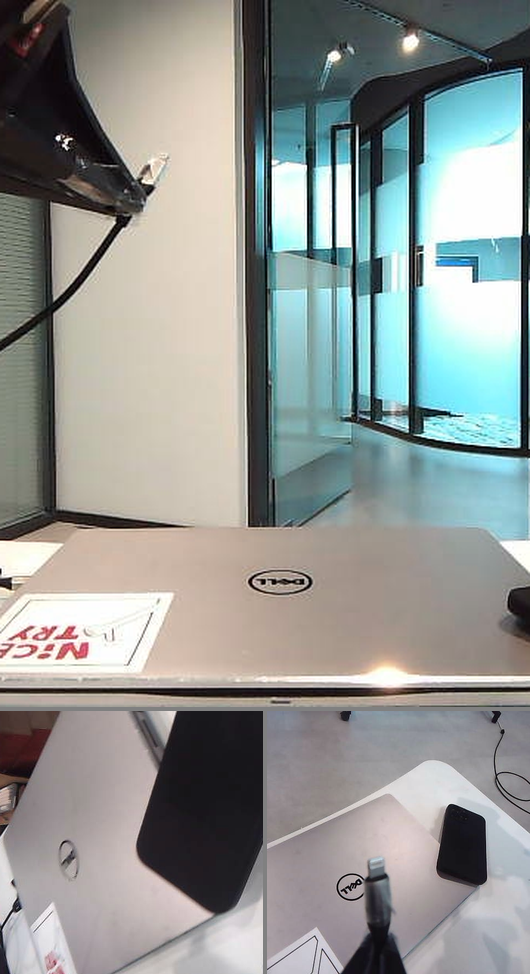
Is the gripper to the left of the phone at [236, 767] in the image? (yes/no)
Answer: yes
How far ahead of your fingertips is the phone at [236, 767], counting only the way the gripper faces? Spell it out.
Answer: twelve centimetres
